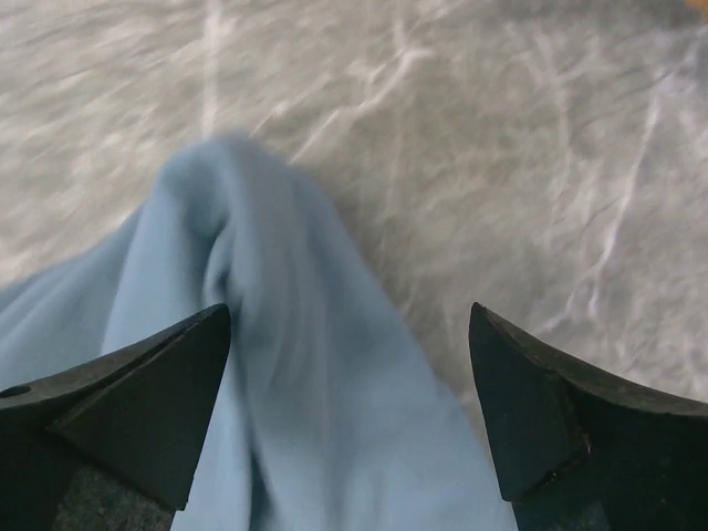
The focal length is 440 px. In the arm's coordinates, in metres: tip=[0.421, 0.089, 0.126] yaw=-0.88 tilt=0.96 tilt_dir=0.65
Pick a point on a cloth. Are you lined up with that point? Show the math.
Cloth: pixel (337, 431)
Where the gripper would land if it went straight down: (344, 310)
Gap right in the image ≈ -0.003 m
Gap up in the image ≈ -0.066 m
Image right, in the arm's axes = (cos(yaw), sin(yaw)) = (cos(-0.88), sin(-0.88)) = (0.637, -0.771)
Image up, in the arm's axes = (-sin(yaw), cos(yaw)) = (0.771, 0.637)
Move = gap right * image right + gap up * image up = -0.003 * (0.637, -0.771) + (-0.066) * (0.771, 0.637) = (-0.053, -0.040) m
Target = tip + move = (0.421, 0.089) + (-0.053, -0.040) = (0.368, 0.049) m
Distance to move = sqrt((-0.053)^2 + (-0.040)^2) = 0.066 m
Lined up (within 0.02 m)? 0.066 >= 0.02, so no
